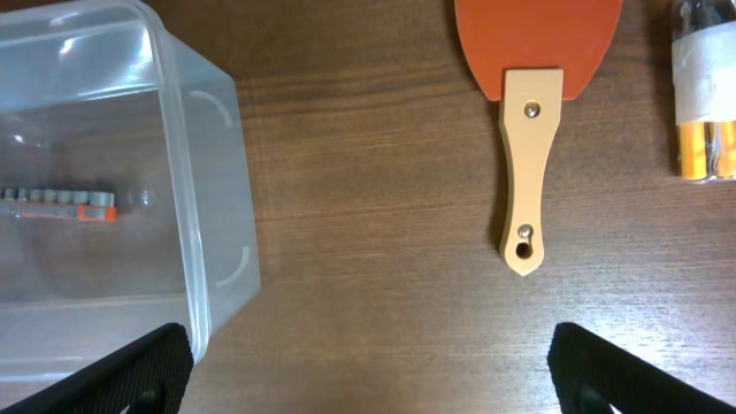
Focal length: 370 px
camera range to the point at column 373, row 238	269 mm.
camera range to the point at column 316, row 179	271 mm.
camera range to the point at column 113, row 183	294 mm.
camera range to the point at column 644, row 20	233 mm.
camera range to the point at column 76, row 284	307 mm.
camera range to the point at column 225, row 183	254 mm.
